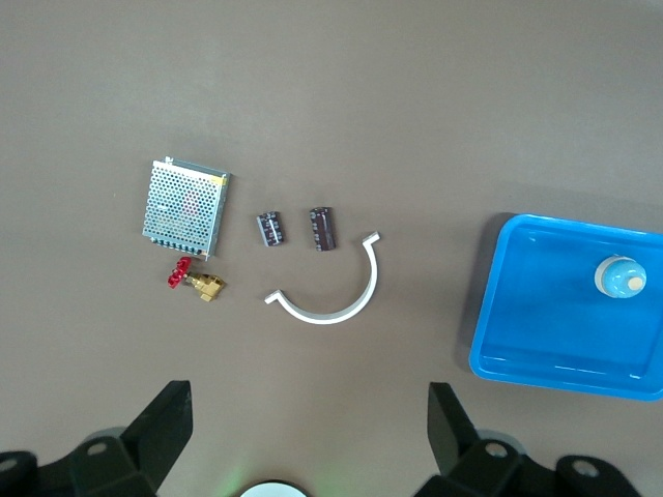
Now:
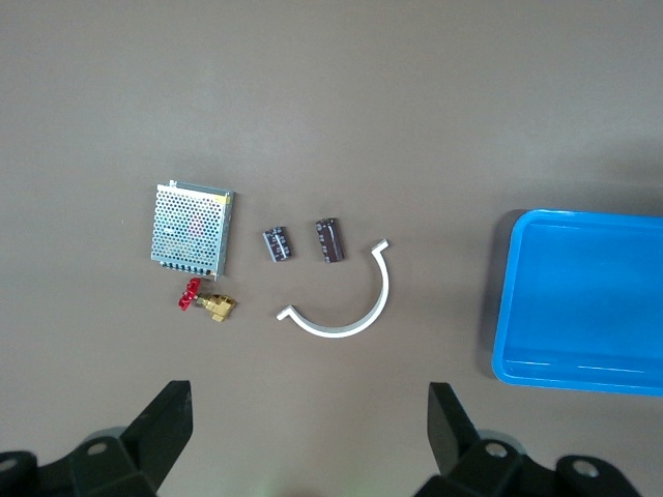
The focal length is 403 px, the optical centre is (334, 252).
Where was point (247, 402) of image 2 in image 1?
[229, 381]
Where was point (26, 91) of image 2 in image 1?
[20, 52]
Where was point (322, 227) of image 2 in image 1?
[316, 215]
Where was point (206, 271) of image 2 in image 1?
[197, 251]
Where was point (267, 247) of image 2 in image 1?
[260, 232]
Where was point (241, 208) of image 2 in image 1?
[237, 190]
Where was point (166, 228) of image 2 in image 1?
[160, 205]
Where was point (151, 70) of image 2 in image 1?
[154, 43]
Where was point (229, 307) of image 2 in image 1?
[218, 287]
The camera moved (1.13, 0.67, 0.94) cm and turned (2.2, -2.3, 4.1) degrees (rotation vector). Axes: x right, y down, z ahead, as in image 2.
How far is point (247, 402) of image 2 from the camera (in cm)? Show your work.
In image 1: (229, 381)
Lens distortion: small
Corrected for the turn = (229, 381) rotated by (-2.2, 2.3, -4.1) degrees = (255, 404)
Shift in x = 255 - 247 = 8 px, too small to triangulate
Depth by eye: about 65.4 cm
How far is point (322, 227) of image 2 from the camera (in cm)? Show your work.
In image 1: (316, 215)
Lens distortion: small
Corrected for the turn = (316, 215) rotated by (-2.2, 2.3, -4.1) degrees = (330, 231)
Shift in x = 330 - 322 = 8 px, too small to triangulate
Depth by eye: about 57.7 cm
